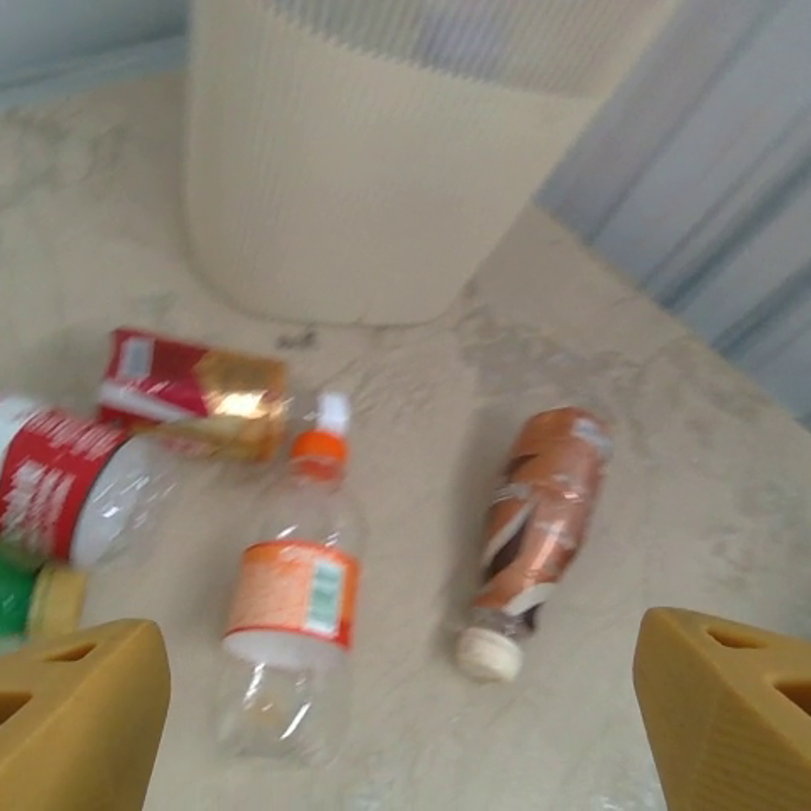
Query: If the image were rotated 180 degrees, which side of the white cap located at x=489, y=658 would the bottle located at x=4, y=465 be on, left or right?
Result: Right.
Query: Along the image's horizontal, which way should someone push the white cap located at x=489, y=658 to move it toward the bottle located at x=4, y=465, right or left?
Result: Left.
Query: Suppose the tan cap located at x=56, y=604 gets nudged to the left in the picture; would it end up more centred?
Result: No.
